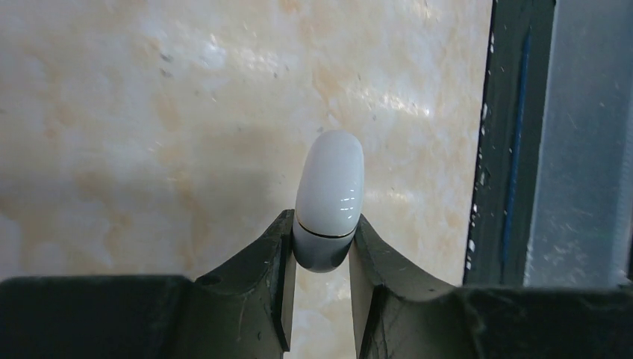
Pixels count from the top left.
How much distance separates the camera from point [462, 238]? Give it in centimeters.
About 29.3 centimeters
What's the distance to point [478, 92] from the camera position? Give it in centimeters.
About 29.1 centimeters
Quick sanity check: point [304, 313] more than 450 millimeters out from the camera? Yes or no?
No
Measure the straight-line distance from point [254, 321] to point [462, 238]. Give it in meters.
About 0.268 meters
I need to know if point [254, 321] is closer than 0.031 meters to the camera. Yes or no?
No
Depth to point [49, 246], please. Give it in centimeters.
About 12.3 centimeters
